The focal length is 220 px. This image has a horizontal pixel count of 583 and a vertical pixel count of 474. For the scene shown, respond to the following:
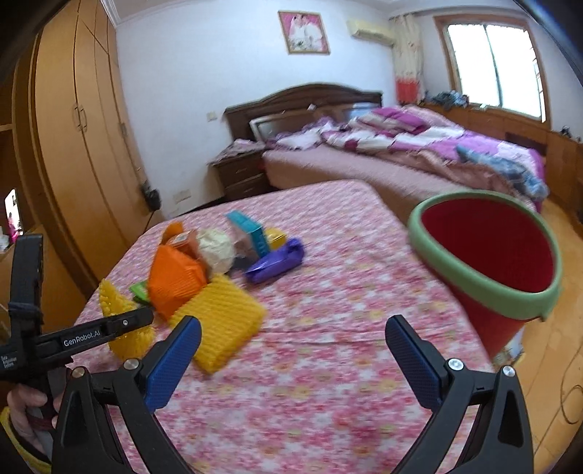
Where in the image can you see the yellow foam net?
(120, 302)

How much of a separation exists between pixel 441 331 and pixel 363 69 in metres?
3.272

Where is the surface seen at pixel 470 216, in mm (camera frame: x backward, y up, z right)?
(-289, 63, 303)

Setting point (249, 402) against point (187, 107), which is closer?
point (249, 402)

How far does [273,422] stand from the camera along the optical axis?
12.2 cm

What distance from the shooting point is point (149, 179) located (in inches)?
67.75

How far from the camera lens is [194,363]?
0.174 m

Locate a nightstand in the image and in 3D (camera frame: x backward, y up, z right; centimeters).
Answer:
(240, 171), at (-179.7, 70.0, -44.3)

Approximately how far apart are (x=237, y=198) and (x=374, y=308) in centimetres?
185.9

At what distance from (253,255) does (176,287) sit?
0.341 feet

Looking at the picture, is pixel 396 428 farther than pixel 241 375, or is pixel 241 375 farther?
pixel 241 375

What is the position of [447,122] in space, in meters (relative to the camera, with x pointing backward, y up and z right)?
(-1.312, 1.107, 1.316)

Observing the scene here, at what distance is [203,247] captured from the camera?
0.243 metres

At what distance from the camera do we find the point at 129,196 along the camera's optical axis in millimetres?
1104

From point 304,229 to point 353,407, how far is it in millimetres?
257

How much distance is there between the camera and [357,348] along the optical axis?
0.157 meters

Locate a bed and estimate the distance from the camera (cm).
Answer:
(400,153), 86.7 cm

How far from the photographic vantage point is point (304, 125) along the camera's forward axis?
2.052m

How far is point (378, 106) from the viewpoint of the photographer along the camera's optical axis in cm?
239.7

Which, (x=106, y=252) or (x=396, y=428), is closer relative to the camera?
(x=396, y=428)
